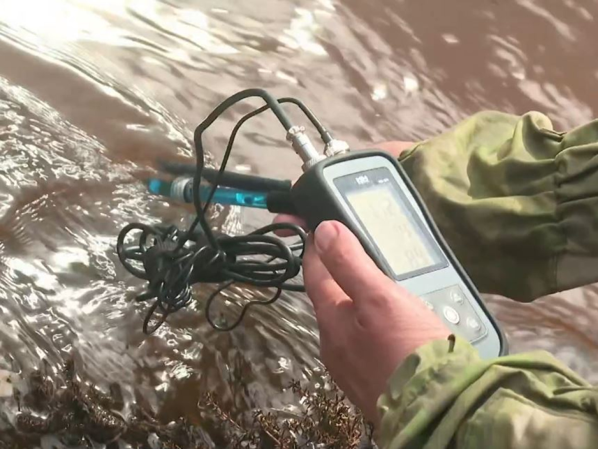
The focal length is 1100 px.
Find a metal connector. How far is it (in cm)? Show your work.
Location: (304, 147)
Opposite edges: (292, 127), (314, 164)
Size in the image = sqrt((314 - 292)^2 + (164 - 127)^2) = 43 px
Physical size: about 2.9 cm
Distance = focal length * physical size / size in the image = 1100 * 2.9 / 43 = 74.2 cm
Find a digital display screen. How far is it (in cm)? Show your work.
Location: (390, 222)
Opposite edges: (355, 174), (428, 270)
Size in the image = sqrt((428 - 355)^2 + (270 - 174)^2) = 121 px
Physical size: about 8.2 cm
Distance = focal length * physical size / size in the image = 1100 * 8.2 / 121 = 74.5 cm
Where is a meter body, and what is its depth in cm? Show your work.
Location: (397, 237)
Opposite edges: (323, 159), (505, 352)
Size in the image = sqrt((505 - 323)^2 + (352 - 159)^2) = 265 px
Physical size: about 17.7 cm
Distance = focal length * physical size / size in the image = 1100 * 17.7 / 265 = 73.5 cm
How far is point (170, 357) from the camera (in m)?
0.836
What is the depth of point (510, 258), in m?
0.820
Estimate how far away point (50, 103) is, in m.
0.999
